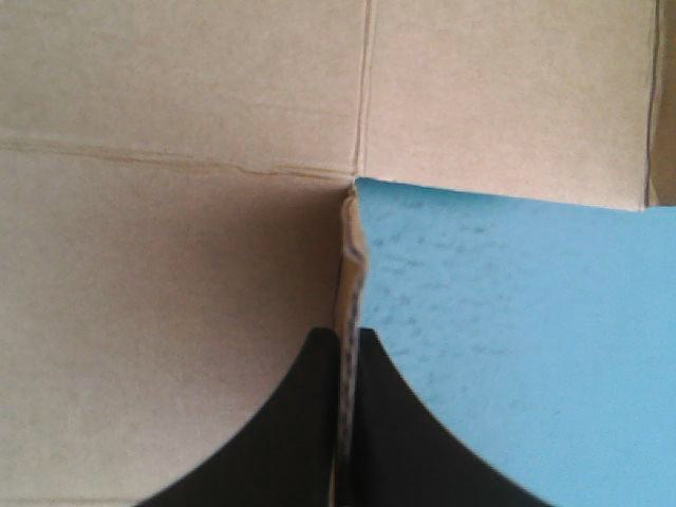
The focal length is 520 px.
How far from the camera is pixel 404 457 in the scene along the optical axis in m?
0.07

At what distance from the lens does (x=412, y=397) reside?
0.09 metres

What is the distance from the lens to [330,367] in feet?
0.32

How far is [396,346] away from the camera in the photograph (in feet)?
0.67

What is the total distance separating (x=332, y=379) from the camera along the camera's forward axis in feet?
0.32

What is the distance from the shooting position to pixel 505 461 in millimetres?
224

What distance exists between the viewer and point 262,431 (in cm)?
7.7

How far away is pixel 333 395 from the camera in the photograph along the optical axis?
0.315 feet
